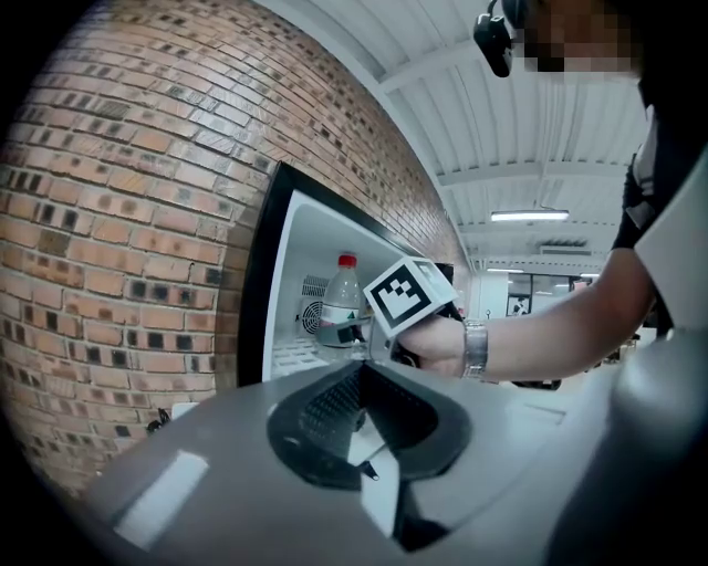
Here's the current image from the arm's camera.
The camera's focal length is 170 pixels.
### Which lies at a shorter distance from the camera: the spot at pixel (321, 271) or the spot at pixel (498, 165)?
the spot at pixel (321, 271)

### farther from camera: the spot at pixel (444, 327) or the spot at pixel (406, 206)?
the spot at pixel (406, 206)

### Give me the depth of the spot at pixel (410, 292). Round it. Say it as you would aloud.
seventeen centimetres

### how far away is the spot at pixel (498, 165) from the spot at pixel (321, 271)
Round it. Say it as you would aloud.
two hundred fifty-nine centimetres

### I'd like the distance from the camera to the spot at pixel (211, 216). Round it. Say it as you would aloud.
thirty-four centimetres

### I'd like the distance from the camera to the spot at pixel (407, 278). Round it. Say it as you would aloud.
eighteen centimetres

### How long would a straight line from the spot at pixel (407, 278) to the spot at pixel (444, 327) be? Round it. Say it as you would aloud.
seven centimetres

